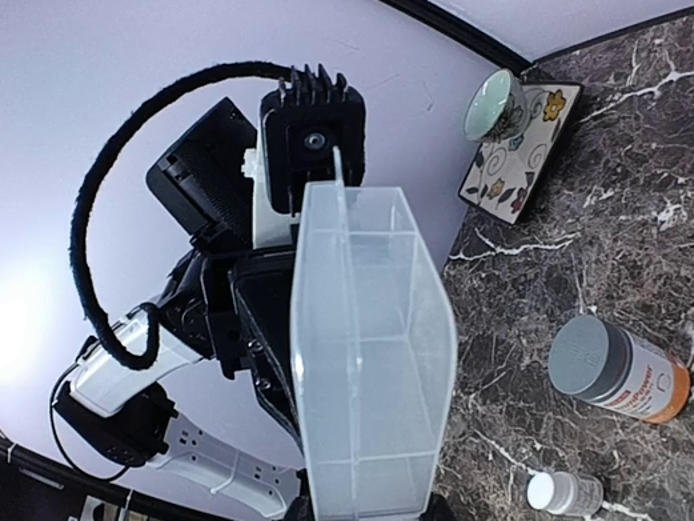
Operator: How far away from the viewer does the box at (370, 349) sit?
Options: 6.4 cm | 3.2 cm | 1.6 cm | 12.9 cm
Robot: 6.4 cm
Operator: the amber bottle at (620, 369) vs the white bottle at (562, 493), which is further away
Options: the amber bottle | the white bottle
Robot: the white bottle
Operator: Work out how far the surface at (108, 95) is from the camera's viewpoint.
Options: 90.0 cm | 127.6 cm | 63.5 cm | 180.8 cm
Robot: 63.5 cm
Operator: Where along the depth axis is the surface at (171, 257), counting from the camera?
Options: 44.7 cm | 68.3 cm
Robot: 68.3 cm
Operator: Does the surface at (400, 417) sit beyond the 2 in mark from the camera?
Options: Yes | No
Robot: Yes
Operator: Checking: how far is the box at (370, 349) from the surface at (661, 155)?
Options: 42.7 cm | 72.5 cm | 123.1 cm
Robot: 42.7 cm
